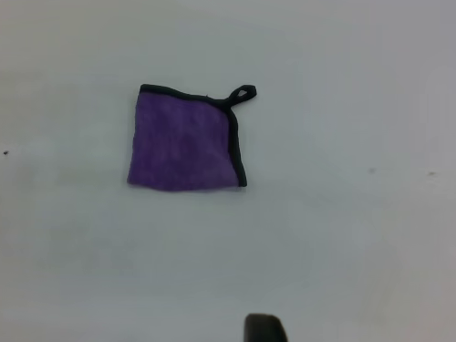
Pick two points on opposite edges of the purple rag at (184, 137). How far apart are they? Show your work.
Physical span ~ 10.6 cm
Edges: (134, 137), (237, 138)
Apparent span = sqrt((237 - 134)**2 + (138 - 137)**2) = 103 px
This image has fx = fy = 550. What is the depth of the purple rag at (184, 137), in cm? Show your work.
Depth = focal length * physical span / apparent span = 550 * 10.6 / 103 = 56.6 cm
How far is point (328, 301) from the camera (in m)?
0.488
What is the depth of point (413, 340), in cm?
47.1
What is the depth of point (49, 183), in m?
0.549
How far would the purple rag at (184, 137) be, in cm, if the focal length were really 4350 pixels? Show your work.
Depth = focal length * physical span / apparent span = 4350 * 10.6 / 103 = 447.7 cm
